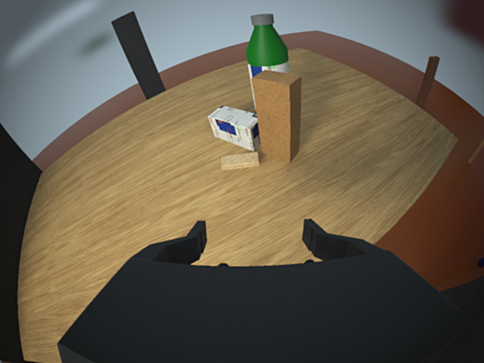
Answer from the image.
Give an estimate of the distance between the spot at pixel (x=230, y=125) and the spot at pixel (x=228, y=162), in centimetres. 5.3 centimeters.
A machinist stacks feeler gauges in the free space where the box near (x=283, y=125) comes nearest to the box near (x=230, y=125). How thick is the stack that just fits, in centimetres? 1.1 centimeters.
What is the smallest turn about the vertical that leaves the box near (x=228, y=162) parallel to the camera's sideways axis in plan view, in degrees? 1 deg.
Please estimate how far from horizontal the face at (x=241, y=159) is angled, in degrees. 0 deg.
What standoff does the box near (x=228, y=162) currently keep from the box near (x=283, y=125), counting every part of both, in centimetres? 0.8 centimeters.
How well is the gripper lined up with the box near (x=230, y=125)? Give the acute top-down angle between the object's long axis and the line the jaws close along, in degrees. 37 deg.
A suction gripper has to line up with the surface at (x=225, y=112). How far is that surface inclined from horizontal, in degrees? 0 deg.
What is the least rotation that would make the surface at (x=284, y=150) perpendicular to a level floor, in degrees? 0 deg.
